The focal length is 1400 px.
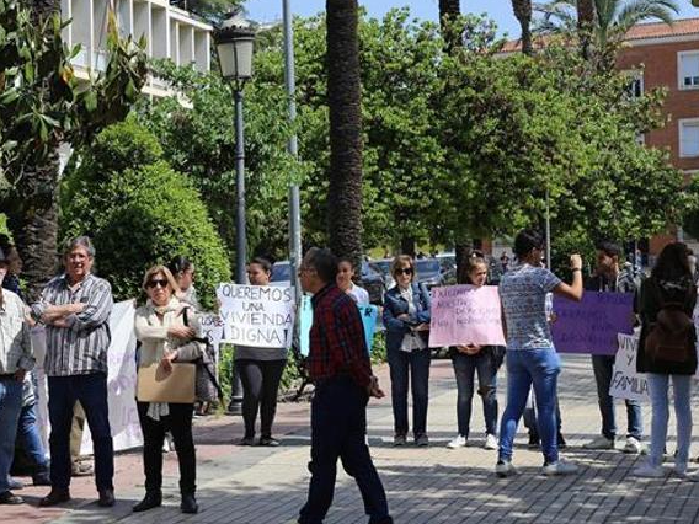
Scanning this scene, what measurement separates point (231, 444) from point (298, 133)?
1612 centimetres

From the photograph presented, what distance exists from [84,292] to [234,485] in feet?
6.90

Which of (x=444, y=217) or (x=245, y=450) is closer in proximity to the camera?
(x=245, y=450)

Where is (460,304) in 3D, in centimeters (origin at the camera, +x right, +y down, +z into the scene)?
(101, 38, 1272)

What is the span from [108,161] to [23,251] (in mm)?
4437

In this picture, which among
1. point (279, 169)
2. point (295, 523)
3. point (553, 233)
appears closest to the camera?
point (295, 523)

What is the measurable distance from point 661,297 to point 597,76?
128 ft

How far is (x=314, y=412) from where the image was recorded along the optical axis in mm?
8488

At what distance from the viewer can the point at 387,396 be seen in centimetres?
1792

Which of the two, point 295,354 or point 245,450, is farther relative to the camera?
point 295,354

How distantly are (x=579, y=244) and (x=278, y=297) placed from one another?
37.2 m

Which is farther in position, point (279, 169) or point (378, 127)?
point (378, 127)

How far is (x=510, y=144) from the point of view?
32.3m

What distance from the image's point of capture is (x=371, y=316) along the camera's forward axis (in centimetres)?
1441

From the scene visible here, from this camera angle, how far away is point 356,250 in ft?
64.1

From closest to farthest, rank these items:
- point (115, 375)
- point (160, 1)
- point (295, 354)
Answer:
point (115, 375)
point (295, 354)
point (160, 1)

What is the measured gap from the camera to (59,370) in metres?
9.73

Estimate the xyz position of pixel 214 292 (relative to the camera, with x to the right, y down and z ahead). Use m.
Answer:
(-1.52, 0.34, 15.73)

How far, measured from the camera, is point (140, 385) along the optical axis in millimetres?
9565

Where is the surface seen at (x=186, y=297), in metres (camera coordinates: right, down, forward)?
(-1.48, 0.32, 12.67)

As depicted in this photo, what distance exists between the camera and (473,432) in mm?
13972

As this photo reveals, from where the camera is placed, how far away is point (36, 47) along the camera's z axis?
10.1 m

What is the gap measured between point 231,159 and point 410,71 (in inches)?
330
